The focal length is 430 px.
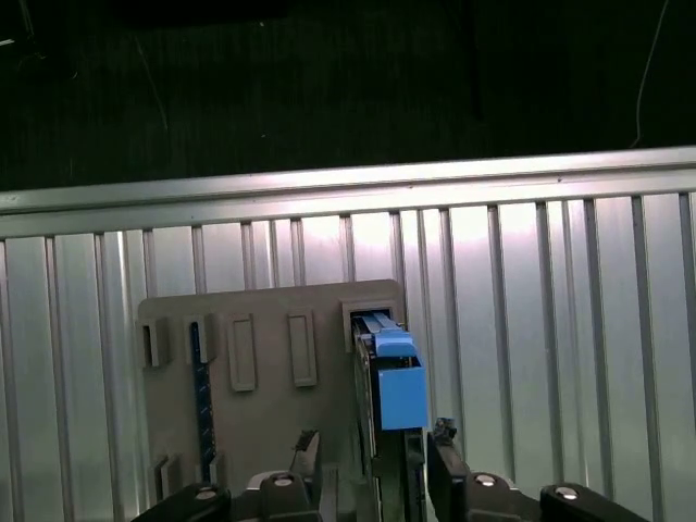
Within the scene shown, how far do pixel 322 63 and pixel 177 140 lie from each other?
0.43 metres

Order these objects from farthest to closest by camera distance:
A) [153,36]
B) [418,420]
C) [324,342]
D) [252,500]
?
1. [153,36]
2. [324,342]
3. [418,420]
4. [252,500]

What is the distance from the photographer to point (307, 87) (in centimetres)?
113.3

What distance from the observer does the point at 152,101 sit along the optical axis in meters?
1.13

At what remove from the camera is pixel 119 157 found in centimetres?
113.2

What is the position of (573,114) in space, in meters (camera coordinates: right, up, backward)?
(0.611, 0.409, -1.155)

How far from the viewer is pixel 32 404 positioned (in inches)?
13.32

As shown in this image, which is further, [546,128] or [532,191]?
[546,128]

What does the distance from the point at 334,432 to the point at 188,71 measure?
1101mm

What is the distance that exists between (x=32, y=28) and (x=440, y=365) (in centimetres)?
135.1

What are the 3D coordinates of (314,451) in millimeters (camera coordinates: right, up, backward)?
(-10, -57, -131)

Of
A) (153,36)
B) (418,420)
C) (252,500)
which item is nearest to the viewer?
(252,500)

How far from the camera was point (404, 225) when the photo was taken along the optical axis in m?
0.34

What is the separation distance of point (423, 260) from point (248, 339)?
0.493 feet

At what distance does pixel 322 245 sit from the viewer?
343 millimetres

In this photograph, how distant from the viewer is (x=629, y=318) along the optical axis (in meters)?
0.35

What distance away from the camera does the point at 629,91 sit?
1163 mm

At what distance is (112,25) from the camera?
112.4 cm

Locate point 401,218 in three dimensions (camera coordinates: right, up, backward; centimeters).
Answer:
(4.3, 3.8, -34.5)

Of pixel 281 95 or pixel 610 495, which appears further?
pixel 281 95

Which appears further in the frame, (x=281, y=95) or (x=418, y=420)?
(x=281, y=95)

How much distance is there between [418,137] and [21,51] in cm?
107.3

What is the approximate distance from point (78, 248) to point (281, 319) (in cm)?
17.2
